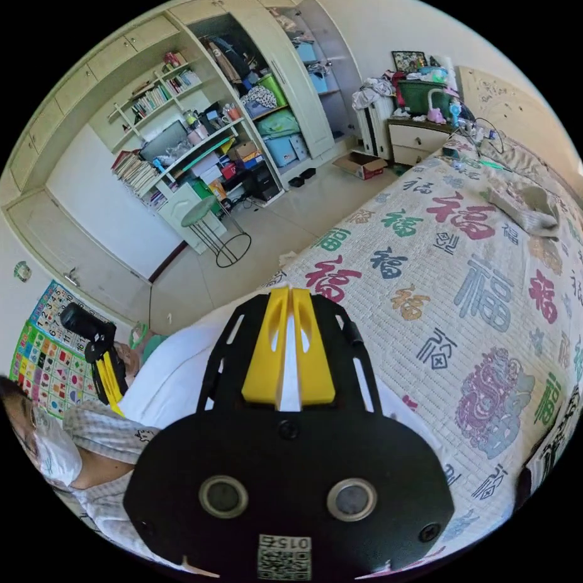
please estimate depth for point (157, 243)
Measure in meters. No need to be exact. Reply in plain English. The z-distance from the camera to point (157, 243) is 1.56 m.
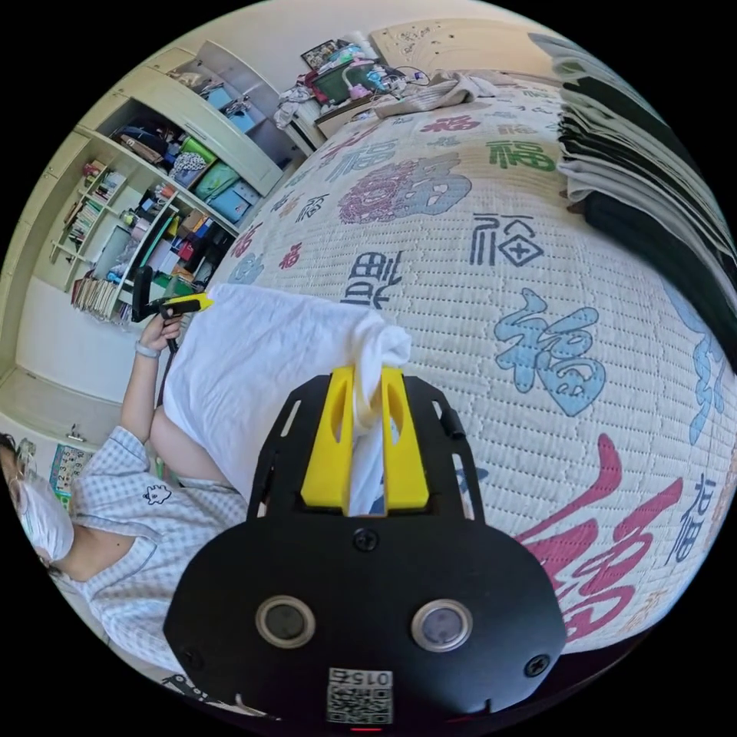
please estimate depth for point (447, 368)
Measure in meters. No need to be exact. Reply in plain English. The z-distance from the camera to point (447, 368) is 0.13 m.
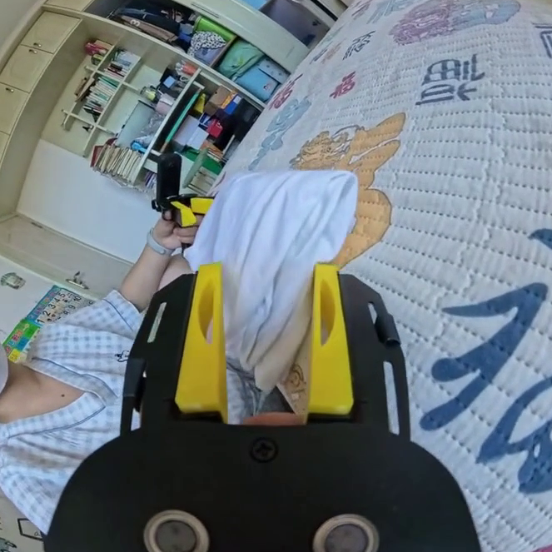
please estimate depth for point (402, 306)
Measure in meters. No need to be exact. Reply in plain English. The z-distance from the camera to point (402, 306) is 0.10 m.
